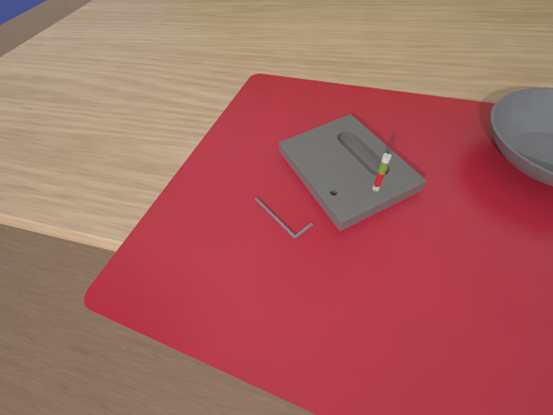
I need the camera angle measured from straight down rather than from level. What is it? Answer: 36 deg
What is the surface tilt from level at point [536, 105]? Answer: 52 deg
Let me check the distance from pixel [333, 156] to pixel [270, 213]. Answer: 4 inches
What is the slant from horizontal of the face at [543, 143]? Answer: 0 deg
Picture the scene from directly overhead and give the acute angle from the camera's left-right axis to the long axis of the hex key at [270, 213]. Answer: 51 deg
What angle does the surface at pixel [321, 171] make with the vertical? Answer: 90 deg
